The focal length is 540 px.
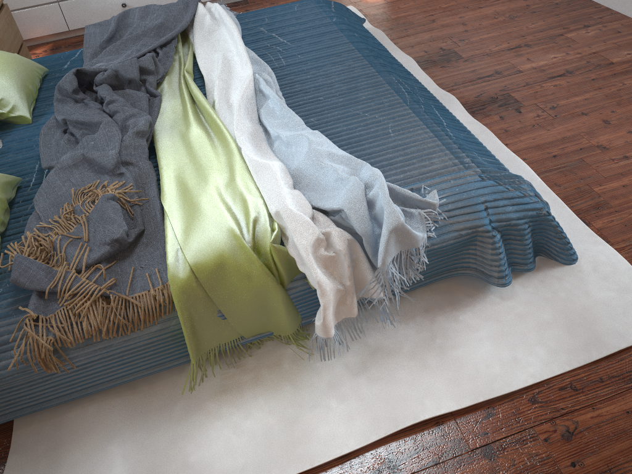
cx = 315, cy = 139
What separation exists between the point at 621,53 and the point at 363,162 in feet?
6.02

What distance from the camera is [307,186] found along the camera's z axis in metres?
1.56

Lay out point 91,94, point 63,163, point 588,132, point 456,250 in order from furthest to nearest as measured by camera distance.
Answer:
point 588,132, point 91,94, point 63,163, point 456,250

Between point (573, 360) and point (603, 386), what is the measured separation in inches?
3.4

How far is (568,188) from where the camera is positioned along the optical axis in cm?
193

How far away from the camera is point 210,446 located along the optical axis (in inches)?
51.2

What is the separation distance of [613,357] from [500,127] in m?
1.08

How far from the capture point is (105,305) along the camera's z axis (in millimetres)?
1342

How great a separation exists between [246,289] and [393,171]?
0.57m

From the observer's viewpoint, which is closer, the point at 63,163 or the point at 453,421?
the point at 453,421

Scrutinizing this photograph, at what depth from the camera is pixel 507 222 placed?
5.06 ft

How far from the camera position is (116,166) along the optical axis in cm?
166

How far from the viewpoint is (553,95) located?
2428 millimetres

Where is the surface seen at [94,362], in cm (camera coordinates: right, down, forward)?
(-56, 56, 136)

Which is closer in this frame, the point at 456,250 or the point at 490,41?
the point at 456,250

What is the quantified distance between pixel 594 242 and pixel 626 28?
1.69 metres

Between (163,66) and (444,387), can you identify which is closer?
(444,387)

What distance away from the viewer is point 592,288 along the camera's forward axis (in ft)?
5.09

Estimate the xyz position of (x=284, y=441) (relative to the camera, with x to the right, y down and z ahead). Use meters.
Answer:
(-0.08, 0.73, 1.30)

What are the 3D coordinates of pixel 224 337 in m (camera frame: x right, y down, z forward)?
(-0.24, 0.53, 1.43)

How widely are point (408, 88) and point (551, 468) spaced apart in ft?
4.23

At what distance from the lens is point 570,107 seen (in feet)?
7.67

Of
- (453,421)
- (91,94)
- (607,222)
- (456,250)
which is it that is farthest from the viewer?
(91,94)
